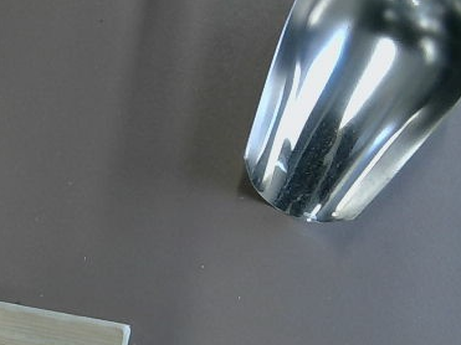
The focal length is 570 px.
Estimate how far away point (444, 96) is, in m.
0.292
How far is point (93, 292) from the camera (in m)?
0.325
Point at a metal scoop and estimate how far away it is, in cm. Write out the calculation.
Position in the image: (382, 42)
Endpoints: (294, 1), (440, 119)
Size in the image = √((440 − 294)² + (119 − 1)²) = 188 px
Physical size ≈ 9.5 cm
Depth = focal length × physical size / size in the image = 570 × 9.5 / 188 = 28.8 cm
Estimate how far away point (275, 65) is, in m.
0.295
